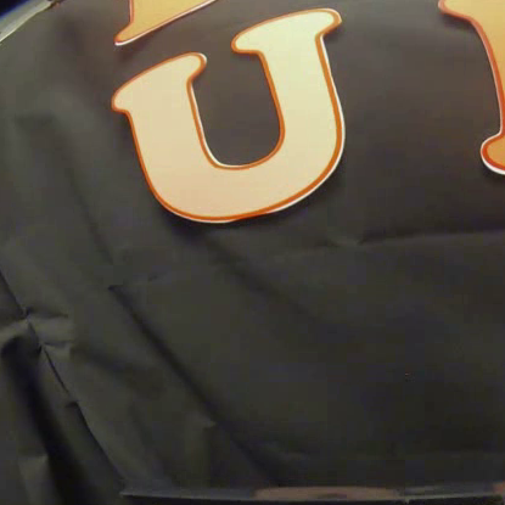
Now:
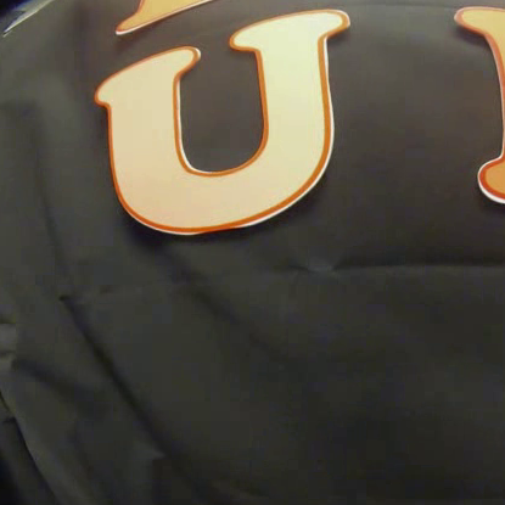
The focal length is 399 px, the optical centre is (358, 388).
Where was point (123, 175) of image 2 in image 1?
[155, 174]
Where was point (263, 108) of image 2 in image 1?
[275, 104]
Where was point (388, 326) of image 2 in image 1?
[414, 292]
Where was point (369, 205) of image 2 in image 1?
[385, 184]
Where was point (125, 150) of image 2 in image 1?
[153, 151]
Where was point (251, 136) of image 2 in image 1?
[269, 131]
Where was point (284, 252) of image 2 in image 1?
[313, 231]
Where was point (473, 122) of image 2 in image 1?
[471, 102]
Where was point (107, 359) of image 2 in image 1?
[159, 339]
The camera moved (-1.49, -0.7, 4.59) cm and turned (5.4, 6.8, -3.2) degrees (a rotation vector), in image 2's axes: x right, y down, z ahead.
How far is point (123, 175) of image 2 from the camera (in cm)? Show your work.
Same point in image 1: (155, 174)
Lens distortion: too large to triangulate
Estimated depth ≈ 34.6 cm
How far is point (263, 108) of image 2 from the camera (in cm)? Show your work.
Same point in image 1: (275, 104)
Lens distortion: too large to triangulate
Estimated depth ≈ 30.0 cm
